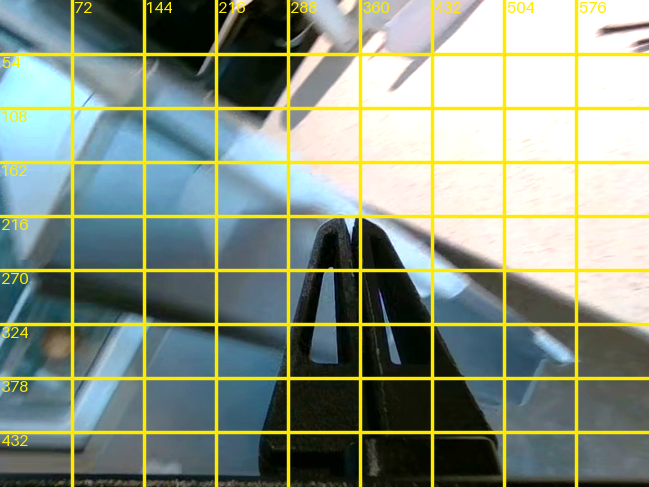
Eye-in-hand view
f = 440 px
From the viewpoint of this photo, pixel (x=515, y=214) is 37 centimetres away.
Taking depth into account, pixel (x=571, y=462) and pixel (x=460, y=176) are 90 centimetres apart.
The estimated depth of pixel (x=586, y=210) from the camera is 34 centimetres.
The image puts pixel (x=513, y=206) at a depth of 38 centimetres.
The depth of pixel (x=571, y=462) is 99 centimetres.
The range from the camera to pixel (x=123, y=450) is 82 centimetres.
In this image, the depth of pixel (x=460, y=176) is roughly 42 centimetres.
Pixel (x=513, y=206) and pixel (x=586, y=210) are 5 centimetres apart.
